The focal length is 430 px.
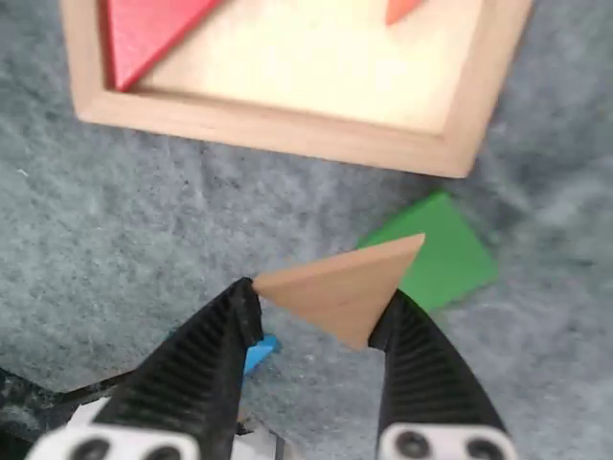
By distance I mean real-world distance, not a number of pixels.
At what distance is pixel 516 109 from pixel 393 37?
44mm

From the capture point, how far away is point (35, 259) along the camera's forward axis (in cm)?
16.5

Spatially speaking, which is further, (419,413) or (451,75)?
(451,75)

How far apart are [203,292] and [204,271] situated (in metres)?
0.010

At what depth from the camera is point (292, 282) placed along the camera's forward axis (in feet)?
0.342

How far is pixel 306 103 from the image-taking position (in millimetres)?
131

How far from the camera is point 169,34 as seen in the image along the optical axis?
0.117 metres

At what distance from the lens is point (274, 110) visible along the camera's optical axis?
132 mm

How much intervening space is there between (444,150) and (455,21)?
0.115 feet

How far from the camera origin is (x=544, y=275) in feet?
0.522

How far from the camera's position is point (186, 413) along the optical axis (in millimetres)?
80

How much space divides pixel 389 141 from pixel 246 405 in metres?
0.139

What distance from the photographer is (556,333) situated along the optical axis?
0.173 meters

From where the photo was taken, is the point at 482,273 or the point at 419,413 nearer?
the point at 419,413

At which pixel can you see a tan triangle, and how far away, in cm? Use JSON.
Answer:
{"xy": [335, 288], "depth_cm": 10.6}

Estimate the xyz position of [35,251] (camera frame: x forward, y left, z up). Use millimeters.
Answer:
(164, 106, -8)

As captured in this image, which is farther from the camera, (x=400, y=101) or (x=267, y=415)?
(x=267, y=415)

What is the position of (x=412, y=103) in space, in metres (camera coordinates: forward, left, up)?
(0.130, -0.029, 0.038)
